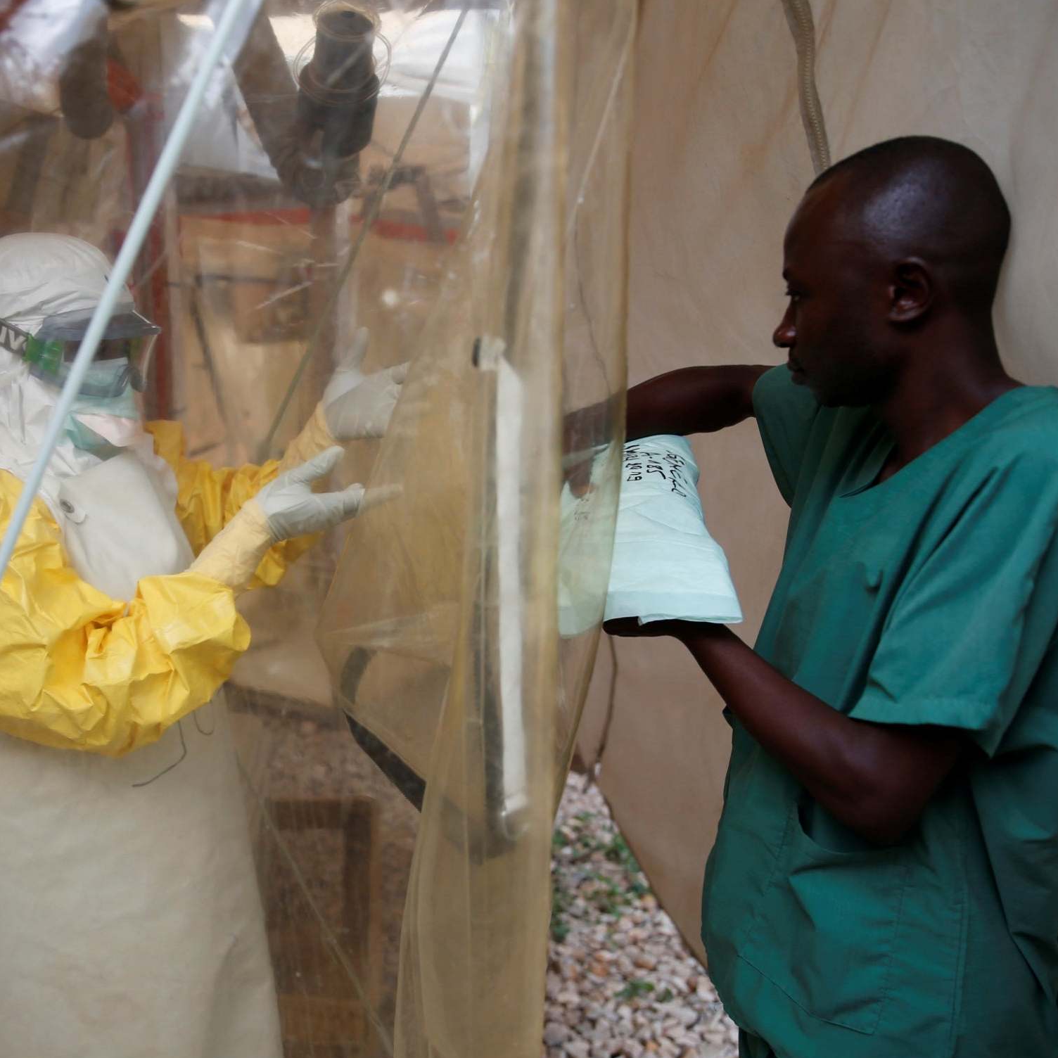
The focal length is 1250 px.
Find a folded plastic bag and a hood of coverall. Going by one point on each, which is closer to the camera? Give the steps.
Folded plastic bag: pixel (665, 542), depth ≈ 121.8 cm
Hood of coverall: pixel (25, 304), depth ≈ 138.1 cm
Compare the depths: 121.8 < 138.1
Answer: folded plastic bag
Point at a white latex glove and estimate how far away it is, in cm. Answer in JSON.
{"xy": [276, 520], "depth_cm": 136.4}
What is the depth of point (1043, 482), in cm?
106.7
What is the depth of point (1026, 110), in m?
1.240
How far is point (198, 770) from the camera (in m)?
1.520
